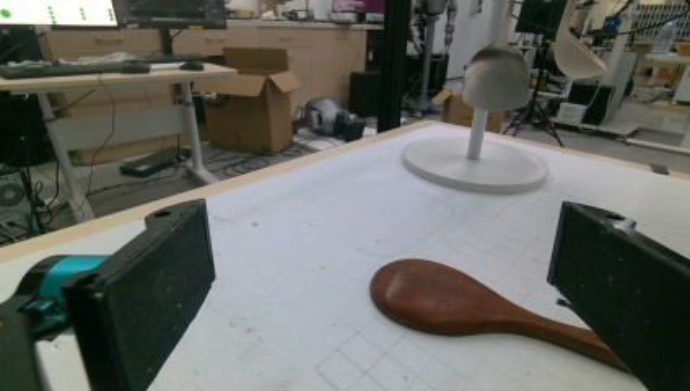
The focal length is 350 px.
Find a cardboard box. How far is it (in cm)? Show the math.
Location: (249, 111)
Opposite edges: (244, 151), (248, 50)
Apparent size = √((248 - 244)² + (151 - 50)²) = 101 px
True size ≈ 67.9 cm
Distance from the camera = focal length × true size / apparent size = 350 × 67.9 / 101 = 235.3 cm
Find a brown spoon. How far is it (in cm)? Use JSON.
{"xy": [425, 294], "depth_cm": 25.6}
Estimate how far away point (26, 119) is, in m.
1.719
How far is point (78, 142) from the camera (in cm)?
158.0
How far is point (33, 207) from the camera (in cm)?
128.6
